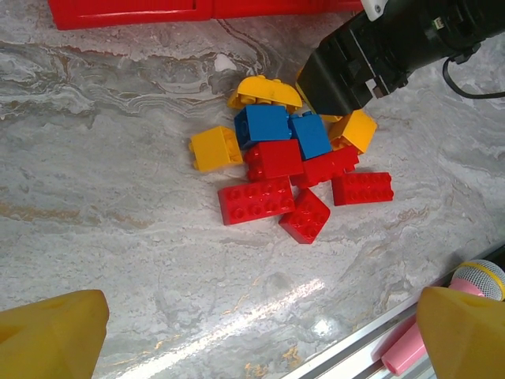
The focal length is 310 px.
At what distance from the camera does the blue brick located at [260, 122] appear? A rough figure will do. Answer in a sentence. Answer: The camera is separated from the blue brick located at [260, 122] by 27 cm.
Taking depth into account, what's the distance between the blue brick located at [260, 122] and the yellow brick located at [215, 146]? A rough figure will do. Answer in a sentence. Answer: As the crow flies, the blue brick located at [260, 122] to the yellow brick located at [215, 146] is 5 cm.
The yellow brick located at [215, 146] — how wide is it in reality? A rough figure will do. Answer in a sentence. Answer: The yellow brick located at [215, 146] is roughly 4 cm across.
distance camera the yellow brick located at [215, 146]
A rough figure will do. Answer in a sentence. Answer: Along the camera's viewing axis, the yellow brick located at [215, 146] is 25 cm out.
